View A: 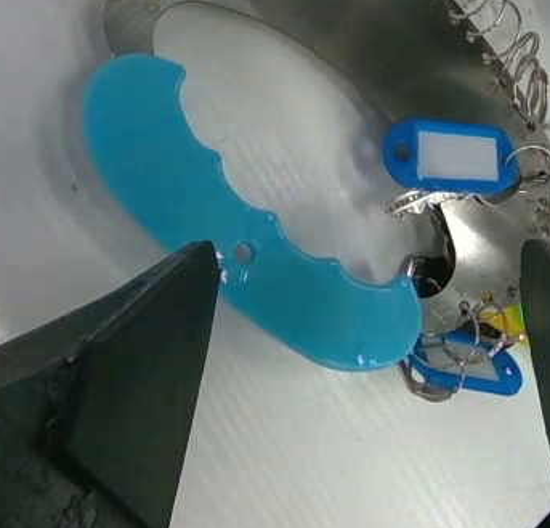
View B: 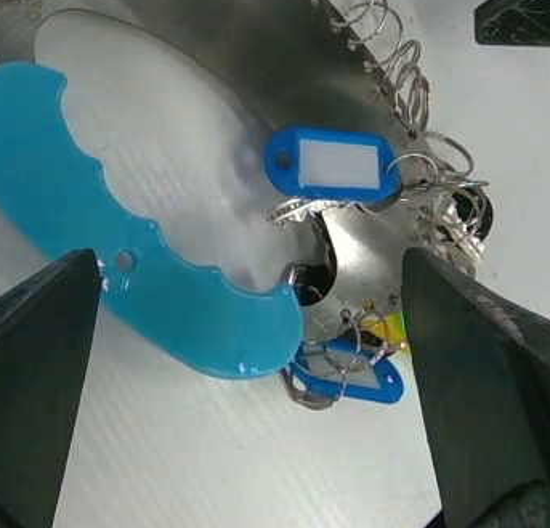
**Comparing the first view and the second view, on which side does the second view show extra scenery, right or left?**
right

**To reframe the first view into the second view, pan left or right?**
right

